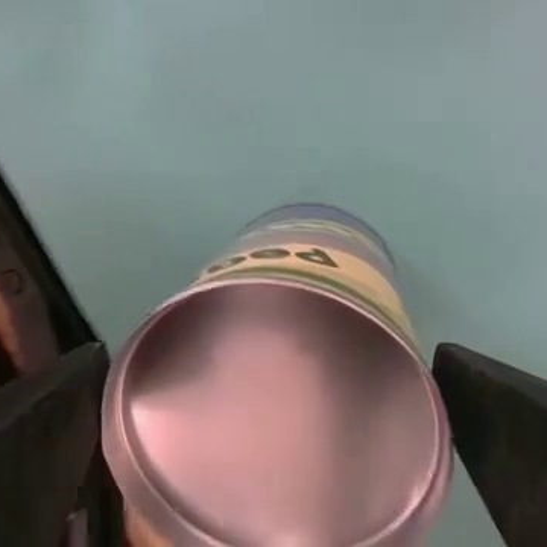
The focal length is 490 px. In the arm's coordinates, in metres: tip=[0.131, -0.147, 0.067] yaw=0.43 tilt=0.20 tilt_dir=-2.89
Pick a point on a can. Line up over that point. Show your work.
Can: pixel (278, 403)
Going straight down, the gripper lands at: (273, 363)
Gap right in the picture: about 0.003 m
Gap up in the picture: about 0.002 m
Picture right, in the arm's axes = (cos(yaw), sin(yaw)) = (cos(0.43), sin(0.43)) = (0.909, 0.417)
Picture up, in the arm's axes = (-sin(yaw), cos(yaw)) = (-0.417, 0.909)
Move = gap right * picture right + gap up * picture up = 0.003 * (0.909, 0.417) + 0.002 * (-0.417, 0.909) = (0.002, 0.003) m
New position = tip + move = (0.131, -0.147) + (0.002, 0.003) = (0.133, -0.144) m
Distance to move = sqrt(0.002^2 + 0.003^2) = 0.004 m
Already lined up (within 0.02 m)? 0.004 < 0.02, so yes
